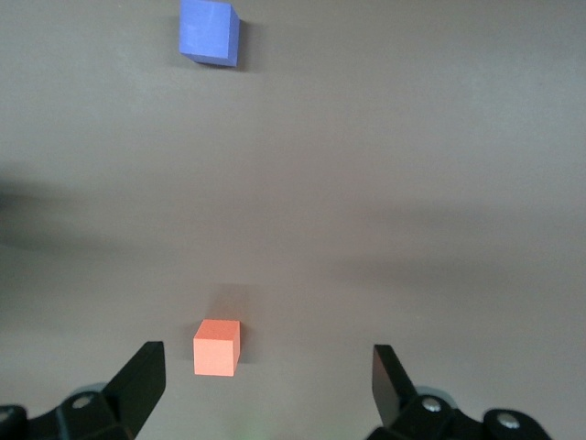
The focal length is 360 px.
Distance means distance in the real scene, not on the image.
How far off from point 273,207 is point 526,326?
0.458m

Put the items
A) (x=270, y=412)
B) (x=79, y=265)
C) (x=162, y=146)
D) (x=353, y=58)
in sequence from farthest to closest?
(x=270, y=412) > (x=79, y=265) > (x=162, y=146) > (x=353, y=58)

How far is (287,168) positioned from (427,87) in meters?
0.221

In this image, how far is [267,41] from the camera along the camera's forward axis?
471mm

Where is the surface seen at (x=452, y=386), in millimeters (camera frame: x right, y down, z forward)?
(272, 285, 607)

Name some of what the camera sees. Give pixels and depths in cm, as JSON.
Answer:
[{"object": "orange block", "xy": [217, 346], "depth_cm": 53.1}, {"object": "purple block", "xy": [210, 32], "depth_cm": 41.8}]

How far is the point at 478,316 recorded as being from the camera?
0.572 metres

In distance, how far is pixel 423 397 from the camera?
0.356 ft

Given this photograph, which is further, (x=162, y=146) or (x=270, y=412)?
(x=270, y=412)

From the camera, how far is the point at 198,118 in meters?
0.498

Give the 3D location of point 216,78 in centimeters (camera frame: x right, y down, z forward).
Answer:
(-10.8, -19.6, 48.3)

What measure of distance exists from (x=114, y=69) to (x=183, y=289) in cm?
33.5

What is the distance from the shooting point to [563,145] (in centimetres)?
50.1

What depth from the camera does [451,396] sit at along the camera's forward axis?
612 mm

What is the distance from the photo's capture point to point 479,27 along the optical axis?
0.464 meters

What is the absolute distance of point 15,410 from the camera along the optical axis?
134 mm

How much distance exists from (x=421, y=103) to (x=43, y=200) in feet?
1.878

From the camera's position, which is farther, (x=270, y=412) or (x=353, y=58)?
(x=270, y=412)
